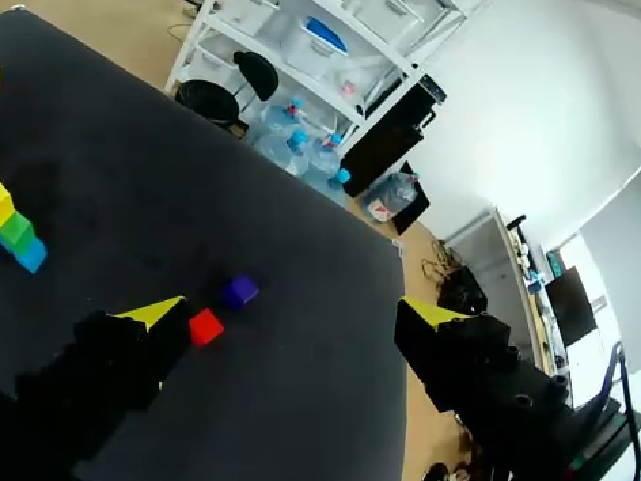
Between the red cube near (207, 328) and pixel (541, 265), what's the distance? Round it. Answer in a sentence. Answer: They're about 10 ft apart.
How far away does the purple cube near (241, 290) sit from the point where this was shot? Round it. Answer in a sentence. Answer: It's 1 ft away.
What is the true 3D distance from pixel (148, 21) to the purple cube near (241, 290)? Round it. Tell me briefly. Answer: 9 ft or so.
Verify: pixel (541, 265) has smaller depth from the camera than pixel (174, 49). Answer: no
